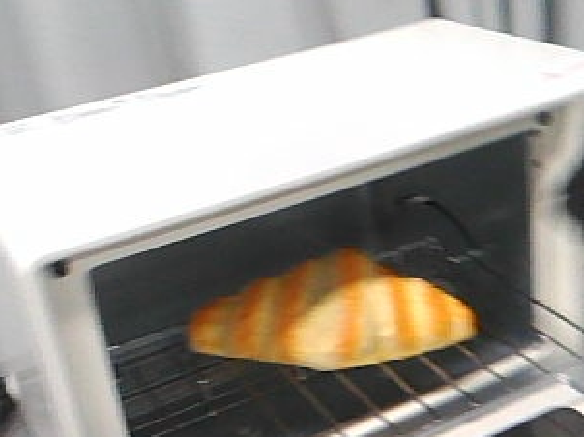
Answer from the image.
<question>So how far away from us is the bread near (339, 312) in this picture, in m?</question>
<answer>0.493 m</answer>
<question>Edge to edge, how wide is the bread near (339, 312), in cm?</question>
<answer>6.1 cm</answer>
